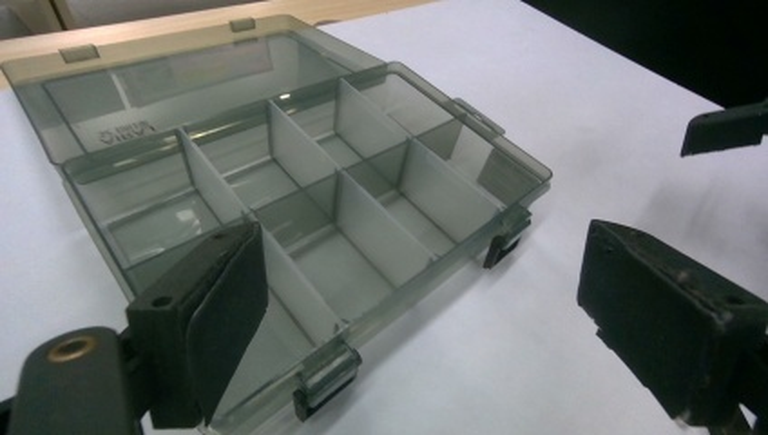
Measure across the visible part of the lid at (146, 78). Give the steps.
Real size ≈ 21.5 cm
Edges: (28, 114), (312, 28)
Size in pixels = √((312 - 28)² + (114 - 28)²) = 297 px
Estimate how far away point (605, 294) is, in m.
0.086
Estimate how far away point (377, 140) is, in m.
0.235
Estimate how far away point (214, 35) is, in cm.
31.2
